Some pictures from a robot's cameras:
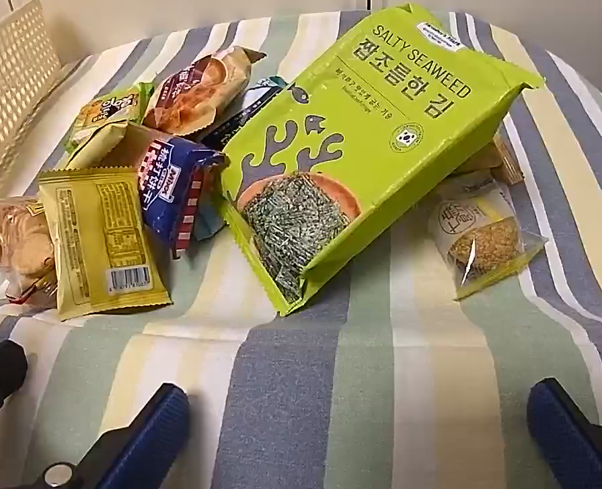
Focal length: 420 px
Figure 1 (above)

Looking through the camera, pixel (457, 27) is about 14.3 inches away.
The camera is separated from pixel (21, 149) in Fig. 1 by 12.2 inches.
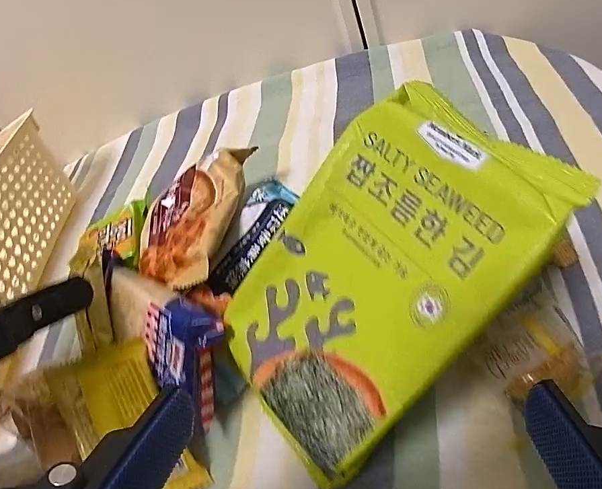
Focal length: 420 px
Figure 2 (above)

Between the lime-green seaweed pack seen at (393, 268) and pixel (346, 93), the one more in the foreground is the lime-green seaweed pack seen at (393, 268).
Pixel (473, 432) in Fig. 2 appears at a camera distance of 5.4 inches.
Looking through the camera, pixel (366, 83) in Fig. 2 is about 13.1 inches away.
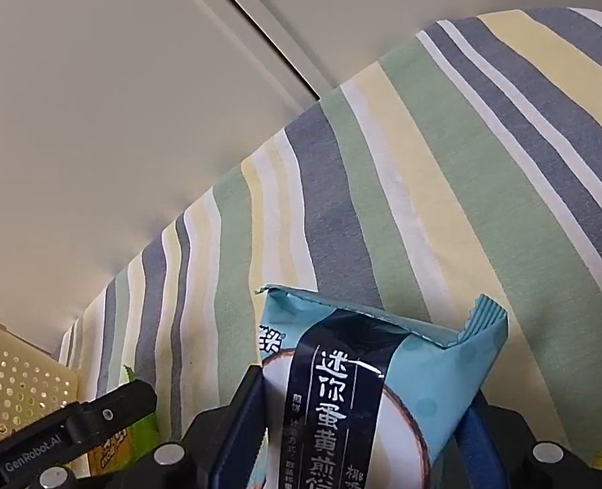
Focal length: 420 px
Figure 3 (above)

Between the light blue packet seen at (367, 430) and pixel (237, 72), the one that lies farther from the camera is pixel (237, 72).
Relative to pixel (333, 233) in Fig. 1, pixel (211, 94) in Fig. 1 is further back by 2.6 inches.
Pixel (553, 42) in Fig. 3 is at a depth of 7.4 inches.
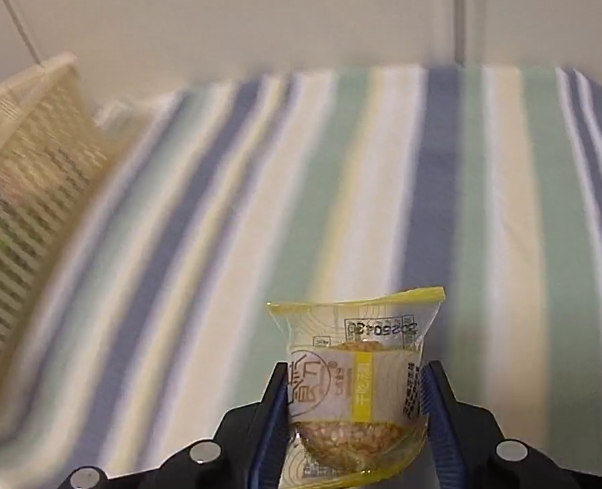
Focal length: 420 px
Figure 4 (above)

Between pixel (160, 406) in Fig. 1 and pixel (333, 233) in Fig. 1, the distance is 3.5 inches.
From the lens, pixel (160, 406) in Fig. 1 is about 3.7 inches away.
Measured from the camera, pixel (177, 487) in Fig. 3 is 2.8 inches away.
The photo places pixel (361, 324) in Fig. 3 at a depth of 4.2 inches.
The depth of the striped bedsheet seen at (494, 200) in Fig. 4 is 8.8 inches.
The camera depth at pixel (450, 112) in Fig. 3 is 8.3 inches.
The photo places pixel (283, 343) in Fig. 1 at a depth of 4.8 inches.
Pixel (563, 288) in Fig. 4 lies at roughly 7.1 inches from the camera.
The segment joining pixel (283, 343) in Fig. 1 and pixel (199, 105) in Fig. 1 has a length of 5.9 inches.
